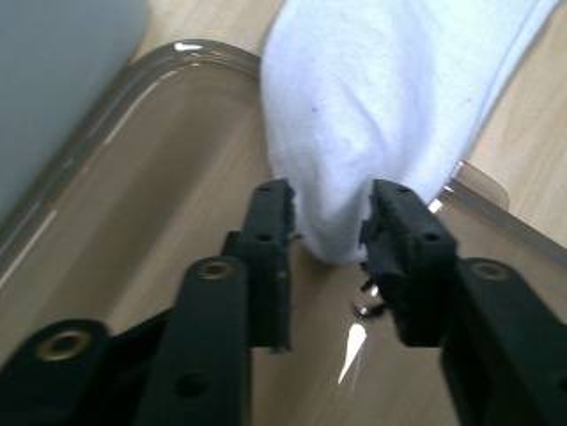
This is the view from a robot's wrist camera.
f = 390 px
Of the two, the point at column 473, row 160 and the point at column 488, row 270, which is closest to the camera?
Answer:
the point at column 488, row 270
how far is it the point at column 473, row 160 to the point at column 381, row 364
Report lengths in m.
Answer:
0.083m
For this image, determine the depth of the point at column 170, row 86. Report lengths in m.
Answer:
0.140m
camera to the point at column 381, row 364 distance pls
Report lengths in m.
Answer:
0.129m
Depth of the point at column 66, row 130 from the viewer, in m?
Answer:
0.127m
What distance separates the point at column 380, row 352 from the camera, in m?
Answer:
0.130m
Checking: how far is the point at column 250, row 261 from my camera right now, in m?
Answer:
0.071m
